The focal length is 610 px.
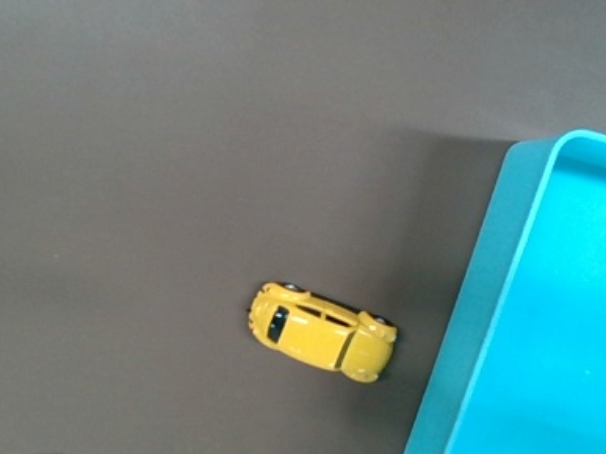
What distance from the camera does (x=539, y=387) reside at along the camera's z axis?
0.449 metres

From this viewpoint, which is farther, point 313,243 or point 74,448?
point 74,448

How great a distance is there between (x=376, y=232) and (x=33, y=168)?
244 millimetres

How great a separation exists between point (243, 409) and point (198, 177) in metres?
0.178

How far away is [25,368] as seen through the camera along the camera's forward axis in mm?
446

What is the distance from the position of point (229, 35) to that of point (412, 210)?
0.171m

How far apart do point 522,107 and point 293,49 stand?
158 mm

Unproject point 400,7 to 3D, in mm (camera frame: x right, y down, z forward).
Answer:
(63, -143, 401)

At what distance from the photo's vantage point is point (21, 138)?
41.6cm

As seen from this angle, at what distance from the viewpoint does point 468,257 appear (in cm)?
43.2

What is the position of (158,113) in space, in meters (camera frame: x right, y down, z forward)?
(-0.098, -0.077, 0.413)

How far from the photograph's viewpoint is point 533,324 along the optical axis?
17.35 inches

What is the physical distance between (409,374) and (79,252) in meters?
0.258

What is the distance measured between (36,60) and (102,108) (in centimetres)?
5.3

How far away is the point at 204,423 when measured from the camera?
0.455 meters

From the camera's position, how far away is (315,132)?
1.364 feet

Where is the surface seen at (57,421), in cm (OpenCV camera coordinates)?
(-18.9, 15.0, 45.5)

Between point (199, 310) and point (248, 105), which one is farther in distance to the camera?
point (199, 310)

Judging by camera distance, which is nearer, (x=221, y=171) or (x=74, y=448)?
(x=221, y=171)

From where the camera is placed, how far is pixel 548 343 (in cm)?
44.3

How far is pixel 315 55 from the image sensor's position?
1.334ft
